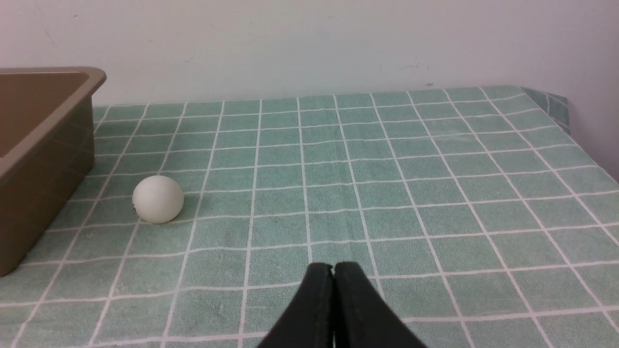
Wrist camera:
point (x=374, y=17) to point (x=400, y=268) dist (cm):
33.0
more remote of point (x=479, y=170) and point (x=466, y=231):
point (x=479, y=170)
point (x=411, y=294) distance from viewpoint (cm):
31.2
